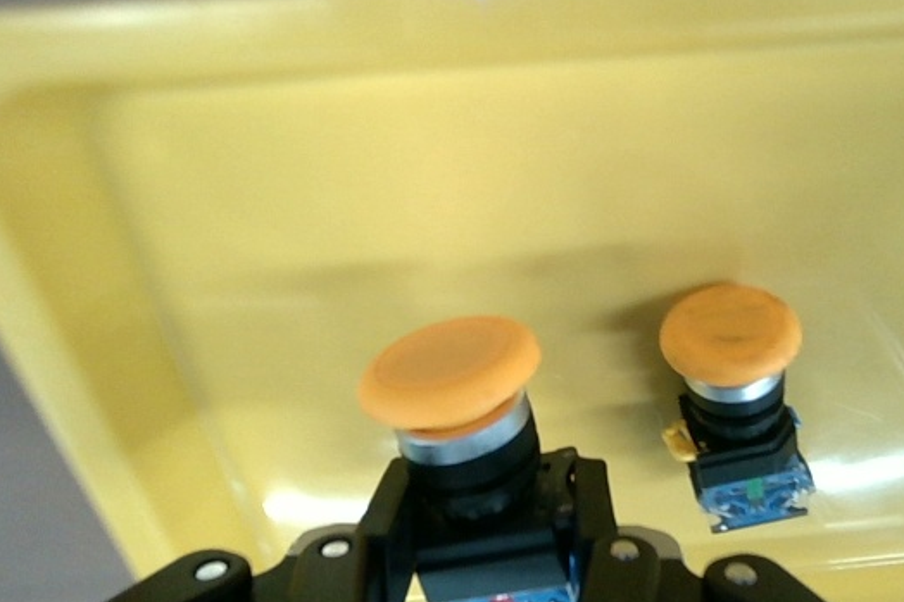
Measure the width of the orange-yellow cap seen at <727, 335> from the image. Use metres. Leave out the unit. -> 0.039
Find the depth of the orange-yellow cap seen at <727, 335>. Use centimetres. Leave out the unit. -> 19.0
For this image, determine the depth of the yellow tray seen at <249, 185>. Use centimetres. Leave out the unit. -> 18.2
